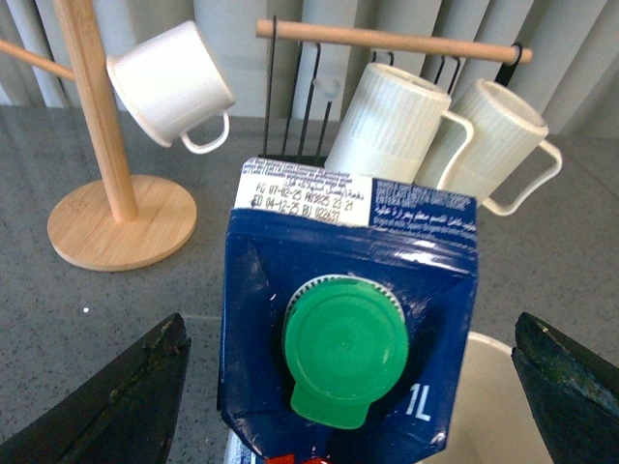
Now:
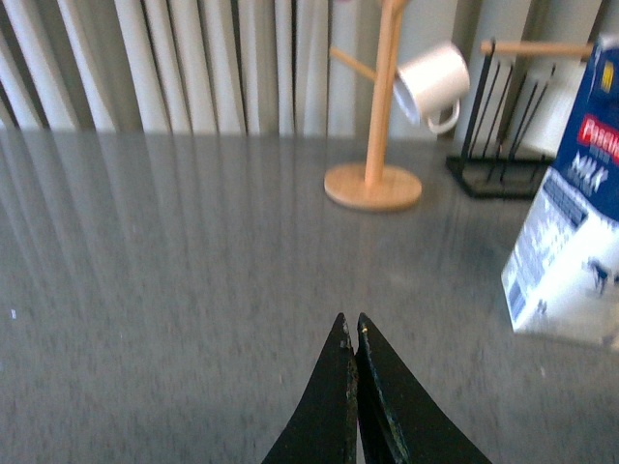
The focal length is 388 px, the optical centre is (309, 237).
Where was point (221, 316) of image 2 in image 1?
out of view
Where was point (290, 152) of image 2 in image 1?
[44, 143]
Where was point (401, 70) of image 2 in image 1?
[110, 65]
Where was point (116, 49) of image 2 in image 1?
out of view
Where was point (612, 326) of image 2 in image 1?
out of view
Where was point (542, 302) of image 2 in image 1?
out of view
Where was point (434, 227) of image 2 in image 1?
[187, 300]
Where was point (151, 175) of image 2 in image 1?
out of view
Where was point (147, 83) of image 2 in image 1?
out of view
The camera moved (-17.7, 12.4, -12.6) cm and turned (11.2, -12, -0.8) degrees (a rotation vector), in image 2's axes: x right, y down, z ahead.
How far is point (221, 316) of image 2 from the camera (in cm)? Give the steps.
Same point in image 1: out of view, so can't triangulate
Estimated depth ≈ 30.6 cm
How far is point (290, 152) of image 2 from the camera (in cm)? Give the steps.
Same point in image 1: (44, 143)
Lens distortion: small
Without the rotation = (44, 143) rotated by (-11.2, 12, 0.8) degrees = (155, 224)
Shift in x = 155 − 290 = -135 px
Pixels from centre = 155 − 309 = -154 px
Depth = (focal length × move right − pixels from centre × move ahead) ÷ shift = (388 × (-17.7) − (-154) × (-12.6)) ÷ (-135) = (-6867.6 − 1940.4) ÷ (-135) = -8808 ÷ (-135) = 65.2 cm
